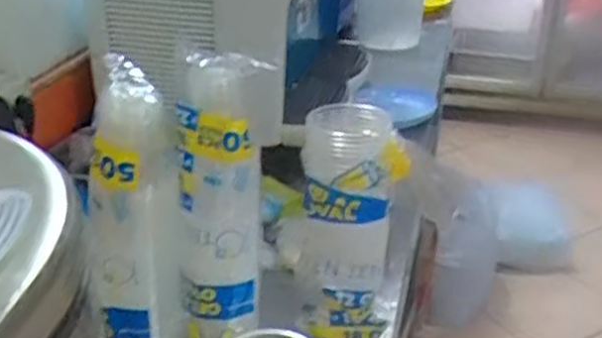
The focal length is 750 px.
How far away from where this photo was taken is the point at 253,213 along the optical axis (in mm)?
850

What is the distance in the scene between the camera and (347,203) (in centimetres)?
81.5

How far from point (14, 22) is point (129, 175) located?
0.66m

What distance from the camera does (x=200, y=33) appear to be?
126.0 cm

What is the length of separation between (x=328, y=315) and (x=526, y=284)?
190.9 centimetres

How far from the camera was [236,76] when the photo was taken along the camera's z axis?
0.82 meters

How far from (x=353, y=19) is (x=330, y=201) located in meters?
1.25

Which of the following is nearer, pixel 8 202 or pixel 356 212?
pixel 8 202

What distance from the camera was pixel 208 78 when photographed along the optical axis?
0.82 m

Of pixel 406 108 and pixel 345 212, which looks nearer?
pixel 345 212

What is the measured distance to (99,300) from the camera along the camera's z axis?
0.84 m

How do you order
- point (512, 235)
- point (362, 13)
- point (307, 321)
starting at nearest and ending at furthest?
point (307, 321) < point (362, 13) < point (512, 235)

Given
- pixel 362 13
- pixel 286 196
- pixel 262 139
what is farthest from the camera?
pixel 362 13

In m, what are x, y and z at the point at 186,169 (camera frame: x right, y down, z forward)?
(-0.124, 0.001, 0.815)

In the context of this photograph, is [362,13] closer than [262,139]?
No

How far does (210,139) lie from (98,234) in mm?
160

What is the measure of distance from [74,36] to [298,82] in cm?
44.5

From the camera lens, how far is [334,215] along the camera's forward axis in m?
0.82

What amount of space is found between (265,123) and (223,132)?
0.55 meters

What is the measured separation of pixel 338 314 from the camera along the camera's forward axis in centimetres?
88.1

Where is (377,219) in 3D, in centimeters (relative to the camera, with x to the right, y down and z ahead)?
(8.6, 5.7, 84.5)

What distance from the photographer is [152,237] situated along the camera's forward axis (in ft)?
2.71

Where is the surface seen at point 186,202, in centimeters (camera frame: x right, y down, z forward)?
(-12.6, 3.7, 83.2)
